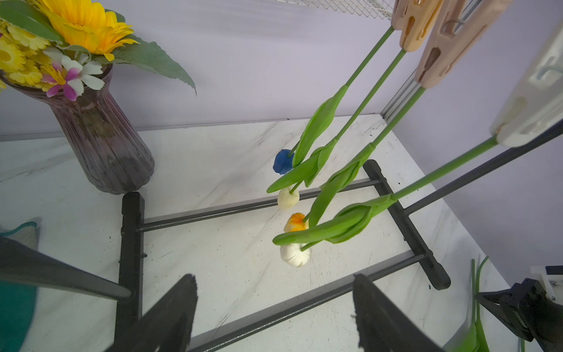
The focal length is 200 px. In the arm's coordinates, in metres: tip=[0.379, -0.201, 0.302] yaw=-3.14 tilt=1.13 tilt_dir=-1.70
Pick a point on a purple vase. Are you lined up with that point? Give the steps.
Purple vase: pixel (112, 152)
Spot straight below the gripper: (232, 318)
Gap right in the image ≈ -0.215 m
Gap up in the image ≈ 0.190 m
Image right, in the arm's axes = (cos(yaw), sin(yaw)) = (cos(-3.14), sin(-3.14)) = (-1.000, -0.002)
Image up, in the arm's axes = (-sin(yaw), cos(yaw)) = (0.002, -1.000)
Move = gap right × image right + gap up × image up = -0.215 × (-1.000, -0.002) + 0.190 × (0.002, -1.000) = (0.215, -0.190) m
Target = tip + move = (0.379, -0.201) + (0.215, -0.190) = (0.594, -0.391) m
Distance to move = √(0.215² + (-0.190)²) = 0.287 m
Lined up (within 0.02 m)? 0.287 ≥ 0.02, so no
